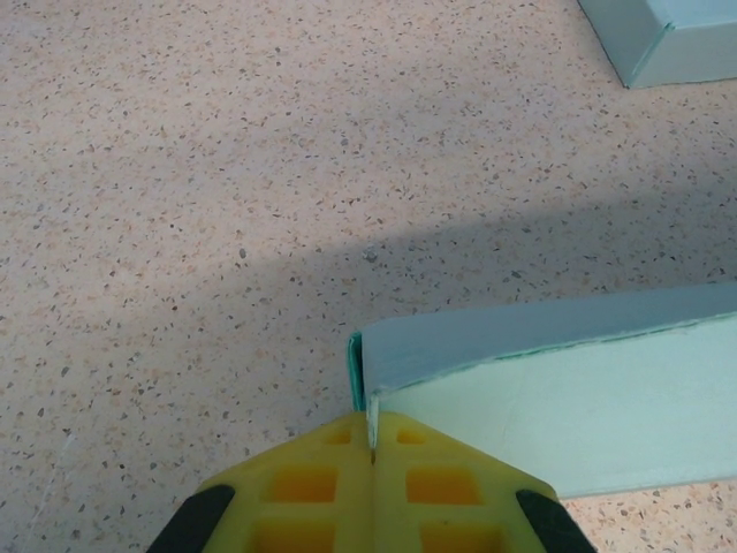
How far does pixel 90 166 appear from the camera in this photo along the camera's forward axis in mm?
245

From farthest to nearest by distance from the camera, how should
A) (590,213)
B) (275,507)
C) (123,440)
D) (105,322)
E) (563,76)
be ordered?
(563,76), (590,213), (105,322), (123,440), (275,507)

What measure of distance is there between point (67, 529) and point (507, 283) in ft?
0.707

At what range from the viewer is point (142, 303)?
21.4 cm

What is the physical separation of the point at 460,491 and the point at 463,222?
0.177 metres

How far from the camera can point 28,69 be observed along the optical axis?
0.273 metres

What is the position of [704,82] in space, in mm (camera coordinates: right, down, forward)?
(206, -119, 272)

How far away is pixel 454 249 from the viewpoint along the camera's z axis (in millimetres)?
226

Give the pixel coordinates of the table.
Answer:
(174, 173)

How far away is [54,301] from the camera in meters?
0.214

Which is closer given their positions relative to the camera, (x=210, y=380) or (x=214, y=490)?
(x=214, y=490)

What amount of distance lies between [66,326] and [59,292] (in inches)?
0.75

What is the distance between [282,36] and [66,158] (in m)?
0.148

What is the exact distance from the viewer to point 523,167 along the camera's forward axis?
9.70 inches

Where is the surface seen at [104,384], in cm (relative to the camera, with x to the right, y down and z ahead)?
(-11.8, 4.8, 19.9)

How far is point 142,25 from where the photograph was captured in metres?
0.288

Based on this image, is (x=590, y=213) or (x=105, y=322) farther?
(x=590, y=213)

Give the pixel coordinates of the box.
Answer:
(553,393)

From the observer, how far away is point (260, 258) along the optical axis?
8.81 inches
